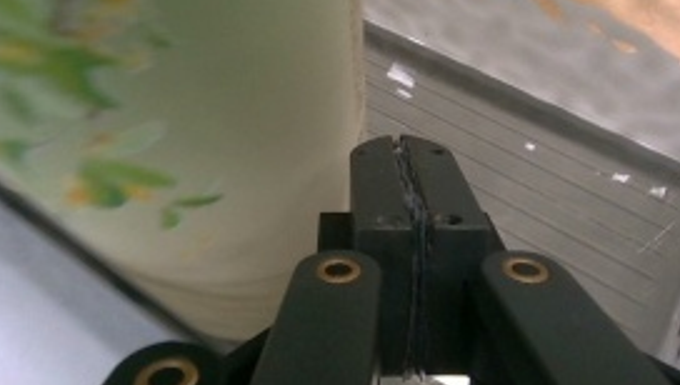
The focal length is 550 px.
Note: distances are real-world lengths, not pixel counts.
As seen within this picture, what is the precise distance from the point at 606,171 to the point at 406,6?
0.102 metres

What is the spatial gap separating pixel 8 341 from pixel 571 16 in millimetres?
221

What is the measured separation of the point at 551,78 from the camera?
0.206m

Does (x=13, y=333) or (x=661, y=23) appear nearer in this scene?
(x=661, y=23)

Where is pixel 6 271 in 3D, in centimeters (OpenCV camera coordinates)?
(-12.2, 2.8, 20.2)

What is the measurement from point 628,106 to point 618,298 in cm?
6.9

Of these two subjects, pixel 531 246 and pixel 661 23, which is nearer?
pixel 661 23

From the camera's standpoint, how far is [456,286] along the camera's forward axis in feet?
0.267

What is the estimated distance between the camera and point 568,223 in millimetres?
195

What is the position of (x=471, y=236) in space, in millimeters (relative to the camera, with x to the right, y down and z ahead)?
(19, 6, 81)

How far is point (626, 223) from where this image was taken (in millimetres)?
193

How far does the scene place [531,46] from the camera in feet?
0.652

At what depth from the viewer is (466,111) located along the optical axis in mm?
217

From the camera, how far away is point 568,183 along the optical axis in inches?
7.91

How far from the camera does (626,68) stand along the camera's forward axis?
182mm

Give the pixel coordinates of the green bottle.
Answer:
[108, 63]

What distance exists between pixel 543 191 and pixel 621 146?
3.7 cm

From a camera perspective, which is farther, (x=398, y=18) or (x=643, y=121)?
(x=398, y=18)
